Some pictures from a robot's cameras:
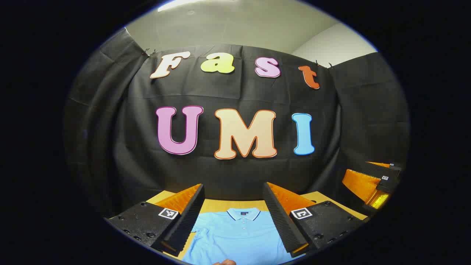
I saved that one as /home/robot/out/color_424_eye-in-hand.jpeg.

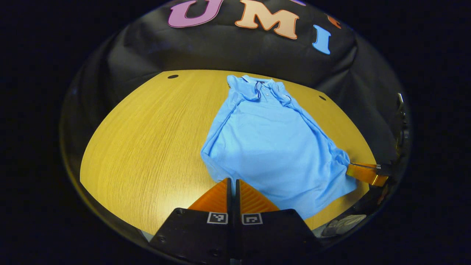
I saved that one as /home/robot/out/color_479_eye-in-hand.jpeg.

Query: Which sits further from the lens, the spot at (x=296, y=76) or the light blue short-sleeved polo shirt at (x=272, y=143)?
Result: spot at (x=296, y=76)
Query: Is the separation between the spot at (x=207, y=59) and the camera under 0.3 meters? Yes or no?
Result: no
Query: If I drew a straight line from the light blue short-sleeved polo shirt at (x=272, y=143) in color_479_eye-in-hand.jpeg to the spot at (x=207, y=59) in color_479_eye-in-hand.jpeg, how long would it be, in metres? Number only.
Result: 0.571
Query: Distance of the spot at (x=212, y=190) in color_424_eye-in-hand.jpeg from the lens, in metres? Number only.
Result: 0.598
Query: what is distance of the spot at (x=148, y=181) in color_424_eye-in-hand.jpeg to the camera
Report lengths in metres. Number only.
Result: 0.569
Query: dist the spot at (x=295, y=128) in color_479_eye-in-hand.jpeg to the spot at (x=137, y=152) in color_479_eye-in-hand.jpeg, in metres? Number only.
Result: 0.367
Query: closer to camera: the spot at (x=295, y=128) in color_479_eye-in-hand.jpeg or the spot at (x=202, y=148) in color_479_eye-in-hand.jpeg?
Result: spot at (x=202, y=148) in color_479_eye-in-hand.jpeg
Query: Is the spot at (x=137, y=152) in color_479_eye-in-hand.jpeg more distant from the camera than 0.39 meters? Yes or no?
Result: no
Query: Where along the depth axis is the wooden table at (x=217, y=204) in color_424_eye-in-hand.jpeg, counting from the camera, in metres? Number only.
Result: 0.538
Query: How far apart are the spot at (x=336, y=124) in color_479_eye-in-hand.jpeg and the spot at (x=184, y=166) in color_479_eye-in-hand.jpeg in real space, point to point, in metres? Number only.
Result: 0.526
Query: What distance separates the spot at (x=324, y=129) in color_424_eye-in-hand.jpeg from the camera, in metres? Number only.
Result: 0.618
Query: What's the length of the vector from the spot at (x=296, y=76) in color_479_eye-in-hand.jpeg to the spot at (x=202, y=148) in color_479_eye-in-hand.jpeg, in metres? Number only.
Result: 0.703
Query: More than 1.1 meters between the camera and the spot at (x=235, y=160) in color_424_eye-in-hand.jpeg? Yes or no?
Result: no
